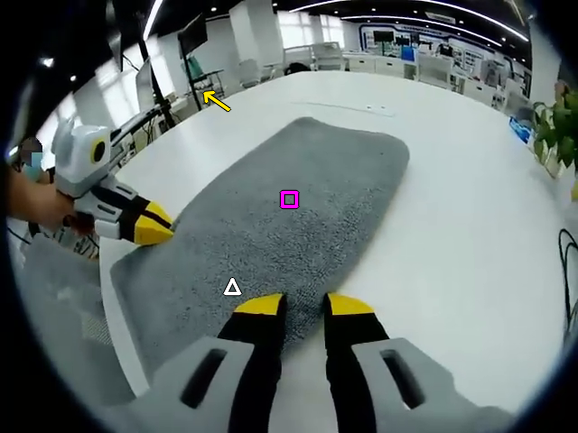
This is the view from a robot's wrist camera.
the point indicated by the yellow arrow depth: 1828 mm.
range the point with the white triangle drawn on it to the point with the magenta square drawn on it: 91 mm.
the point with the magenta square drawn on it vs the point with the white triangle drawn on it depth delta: 49 mm.
